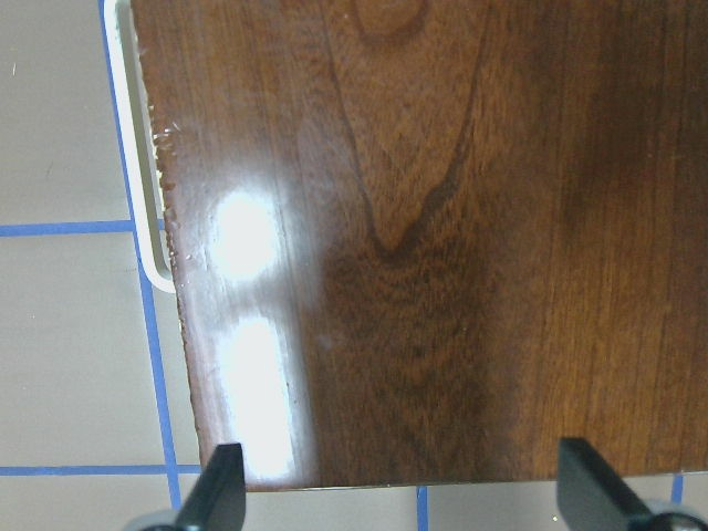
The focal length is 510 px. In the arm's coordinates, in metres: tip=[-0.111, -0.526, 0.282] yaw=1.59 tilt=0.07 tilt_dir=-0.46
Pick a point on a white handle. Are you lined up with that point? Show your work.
White handle: pixel (124, 65)
Going straight down, the gripper lands at: (390, 360)
Offset right in the picture ≈ -0.134 m
Offset up in the picture ≈ 0.144 m
Picture right, in the arm's axes = (cos(yaw), sin(yaw)) = (cos(1.59), sin(1.59)) = (-0.019, 1.000)
Picture up, in the arm's axes = (-sin(yaw), cos(yaw)) = (-1.000, -0.019)
Move = offset right × picture right + offset up × picture up = -0.134 × (-0.019, 1.000) + 0.144 × (-1.000, -0.019) = (-0.141, -0.137) m
Goal = tip + move = (-0.111, -0.526) + (-0.141, -0.137) = (-0.252, -0.663) m
Distance to move = √((-0.141)² + (-0.137)²) = 0.197 m
Lined up (within 0.02 m)? 0.197 ≥ 0.02, so no
